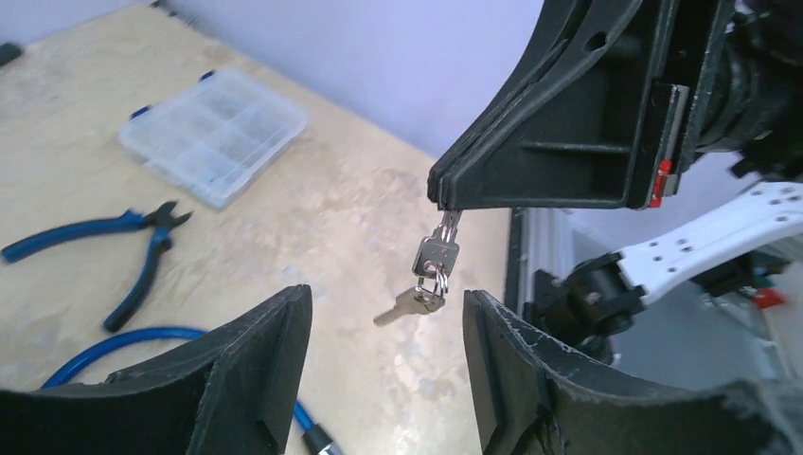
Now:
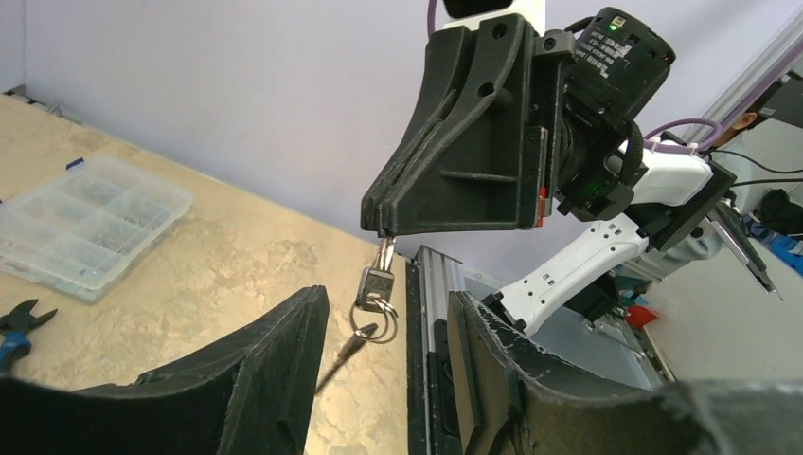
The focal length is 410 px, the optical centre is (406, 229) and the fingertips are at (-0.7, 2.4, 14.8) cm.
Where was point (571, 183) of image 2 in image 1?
[754, 142]
